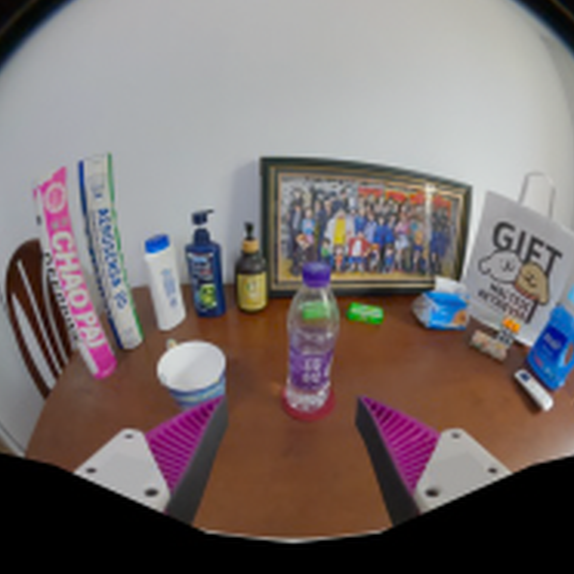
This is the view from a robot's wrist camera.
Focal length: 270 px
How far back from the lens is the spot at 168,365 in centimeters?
roughly 33 centimeters
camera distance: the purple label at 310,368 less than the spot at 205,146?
yes
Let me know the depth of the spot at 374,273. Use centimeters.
roughly 69 centimeters
